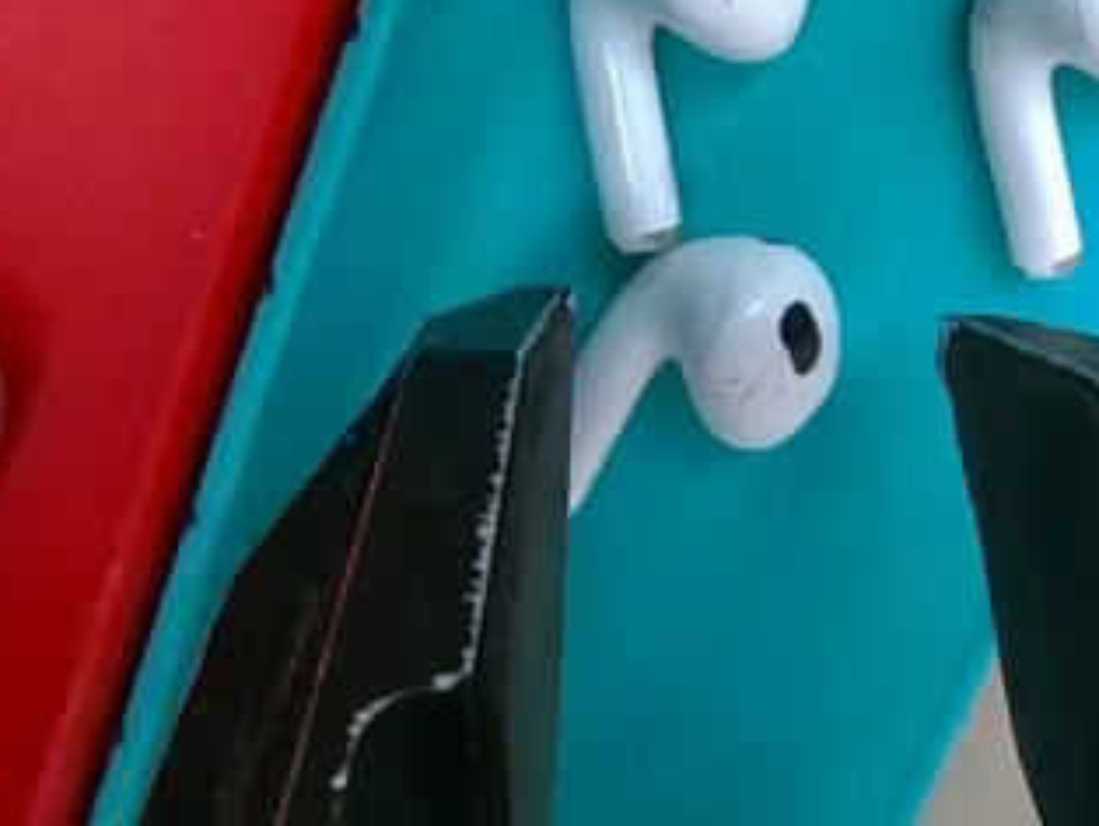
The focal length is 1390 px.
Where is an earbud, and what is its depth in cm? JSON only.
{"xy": [736, 348], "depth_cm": 10.9}
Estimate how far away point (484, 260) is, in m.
0.113
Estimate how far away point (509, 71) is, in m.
0.110
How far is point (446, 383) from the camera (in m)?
0.090
